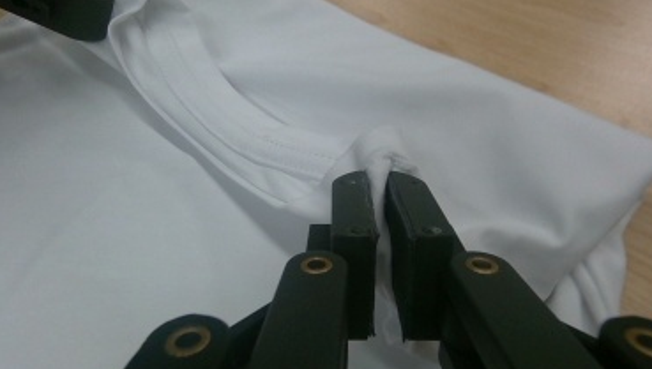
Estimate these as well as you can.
Q: What's the camera depth reading for the collar near (227, 115)? (in millimetres) Leave out the unit.
A: 155
Q: What distance separates the spot at pixel (562, 196) from the camera? (in millimetres) Leave out the unit.
A: 95
Q: Depth reading at the spot at pixel (532, 163)? (in millimetres) Leave out the unit.
A: 103
Q: Estimate the distance that separates the collar near (227, 115) and the spot at pixel (216, 200). (in millimetres) Leave out the unit.
A: 37
Q: Give the depth of the spot at pixel (129, 346) relative to the camera. (in millimetres) Leave out the unit.
A: 107
Q: how far the spot at pixel (129, 346) from the spot at pixel (532, 163)
(in millimetres) Leave out the unit.
A: 121
Q: I'm trying to tell which is farther from the camera, the spot at pixel (419, 96) or the spot at pixel (451, 235).
A: spot at pixel (419, 96)
Q: Depth reading at the spot at pixel (216, 200)? (in millimetres) Leave out the unit.
A: 138
